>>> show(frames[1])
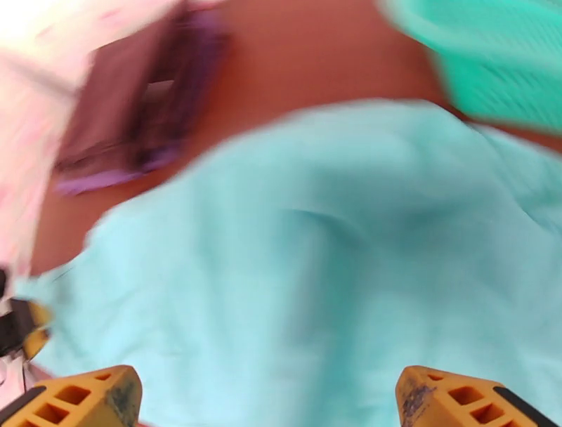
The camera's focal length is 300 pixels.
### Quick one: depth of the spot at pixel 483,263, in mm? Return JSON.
{"result_mm": 151}

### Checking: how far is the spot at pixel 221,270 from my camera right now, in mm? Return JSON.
{"result_mm": 223}

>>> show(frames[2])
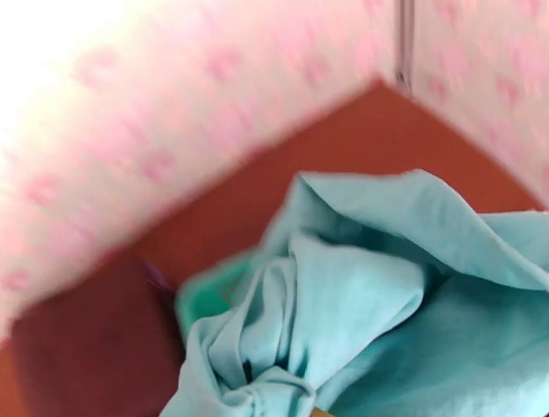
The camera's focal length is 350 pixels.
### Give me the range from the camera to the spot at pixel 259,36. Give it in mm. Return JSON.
{"result_mm": 474}

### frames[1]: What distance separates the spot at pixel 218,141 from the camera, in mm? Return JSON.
{"result_mm": 270}

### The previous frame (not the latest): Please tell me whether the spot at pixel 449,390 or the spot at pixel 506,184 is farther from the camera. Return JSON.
{"result": "spot at pixel 506,184"}

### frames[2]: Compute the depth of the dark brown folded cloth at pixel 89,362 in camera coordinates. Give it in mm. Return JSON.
{"result_mm": 399}

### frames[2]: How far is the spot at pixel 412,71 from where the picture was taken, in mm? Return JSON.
{"result_mm": 703}

